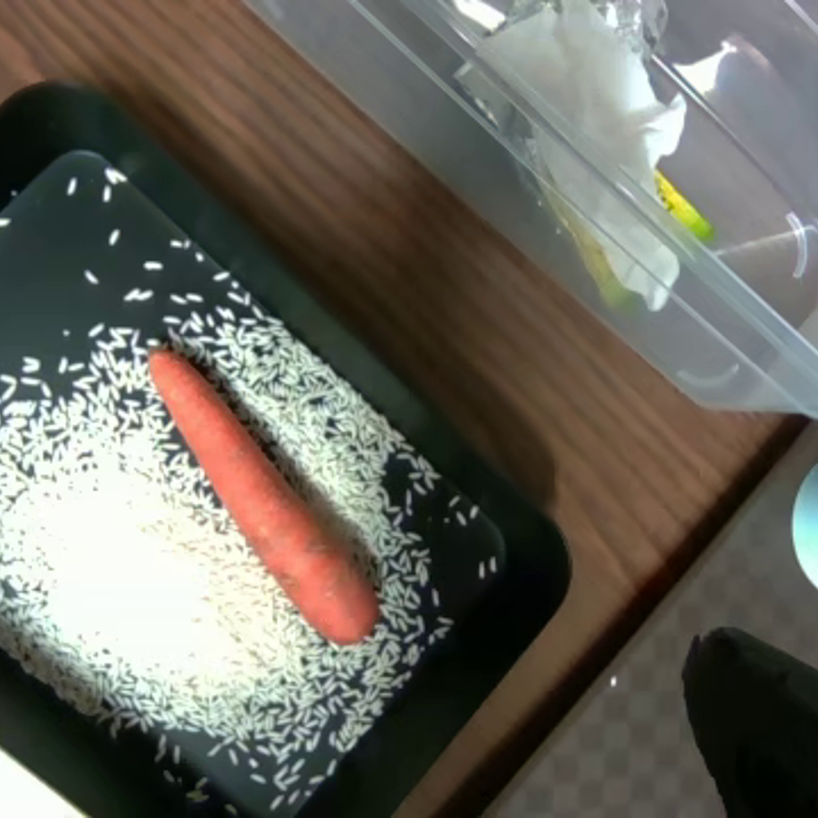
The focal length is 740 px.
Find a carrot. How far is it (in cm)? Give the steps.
Location: (307, 560)
Opposite edges: (151, 352), (366, 634)
Apparent size = sqrt((366 - 151)^2 + (634 - 352)^2) = 355 px
Physical size: about 13.6 cm
Distance = focal length * physical size / apparent size = 740 * 13.6 / 355 = 28.3 cm
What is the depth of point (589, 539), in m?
0.334
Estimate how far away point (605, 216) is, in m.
0.251
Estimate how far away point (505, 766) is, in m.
0.325
